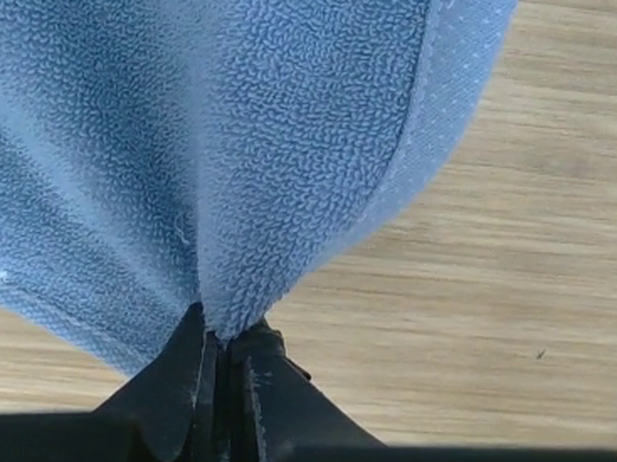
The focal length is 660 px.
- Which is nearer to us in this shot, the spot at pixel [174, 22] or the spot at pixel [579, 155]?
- the spot at pixel [174, 22]
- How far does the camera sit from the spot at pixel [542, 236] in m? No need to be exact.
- ~0.18 meters
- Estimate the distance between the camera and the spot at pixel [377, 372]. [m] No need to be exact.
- ~0.20 meters
